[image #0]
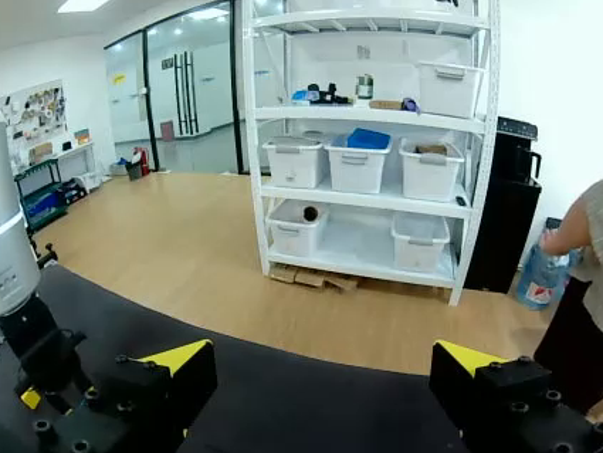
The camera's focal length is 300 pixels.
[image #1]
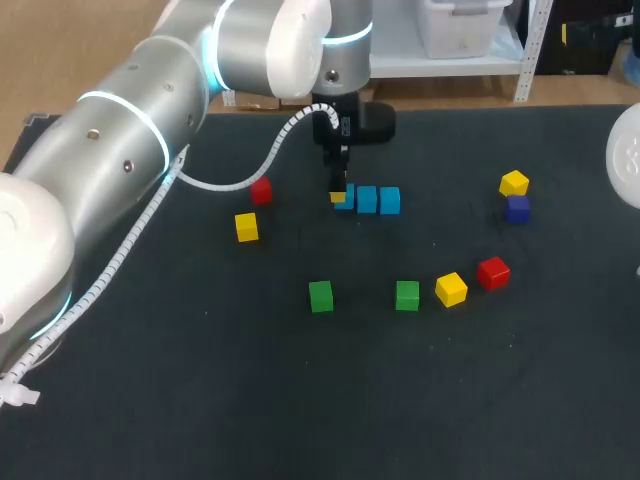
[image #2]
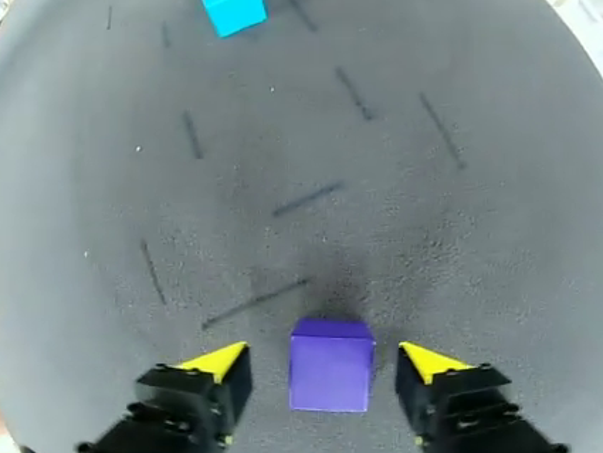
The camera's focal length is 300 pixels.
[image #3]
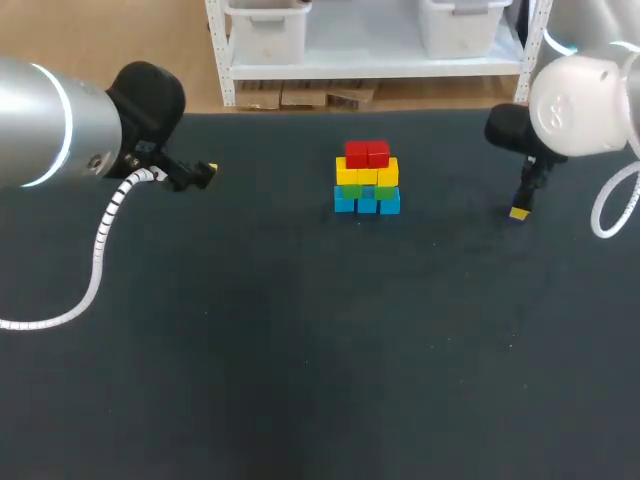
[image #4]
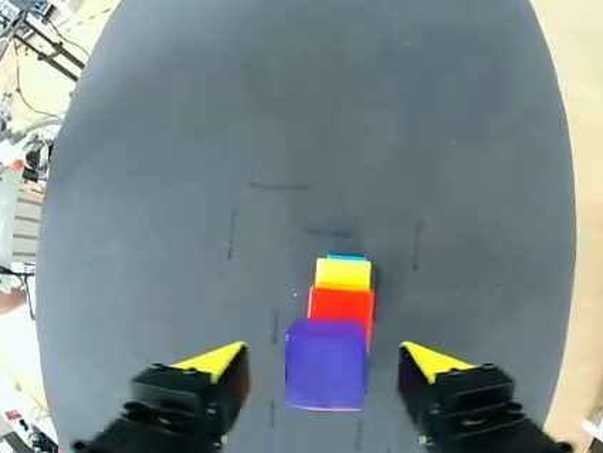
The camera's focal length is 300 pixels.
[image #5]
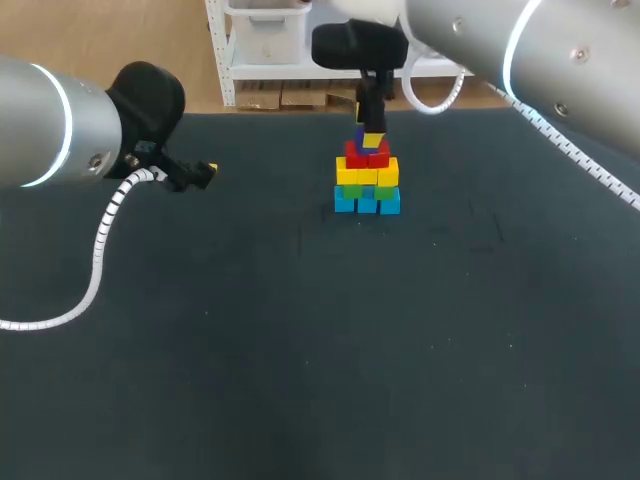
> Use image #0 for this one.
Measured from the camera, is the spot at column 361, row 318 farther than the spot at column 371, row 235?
No
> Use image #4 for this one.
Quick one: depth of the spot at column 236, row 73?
Roughly 1.0 feet.
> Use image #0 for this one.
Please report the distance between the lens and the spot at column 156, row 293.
5.6 feet from the camera.
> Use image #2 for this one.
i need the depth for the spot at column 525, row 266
Roughly 0.4 feet from the viewpoint.
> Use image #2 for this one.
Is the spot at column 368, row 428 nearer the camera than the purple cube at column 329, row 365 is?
No
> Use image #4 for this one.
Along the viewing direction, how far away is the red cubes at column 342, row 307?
That's 0.5 feet.
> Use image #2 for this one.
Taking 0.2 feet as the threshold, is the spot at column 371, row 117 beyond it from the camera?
Yes
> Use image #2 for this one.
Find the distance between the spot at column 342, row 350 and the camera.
Approximately 0.3 feet.
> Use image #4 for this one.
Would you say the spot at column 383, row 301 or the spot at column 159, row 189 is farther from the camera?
the spot at column 159, row 189
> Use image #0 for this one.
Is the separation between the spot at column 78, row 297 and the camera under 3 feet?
Yes
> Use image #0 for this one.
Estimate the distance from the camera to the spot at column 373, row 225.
6.4 feet.
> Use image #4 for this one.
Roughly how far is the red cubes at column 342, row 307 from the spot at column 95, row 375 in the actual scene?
Approximately 1.1 feet.
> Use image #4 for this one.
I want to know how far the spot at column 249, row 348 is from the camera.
Looks like 0.8 feet.
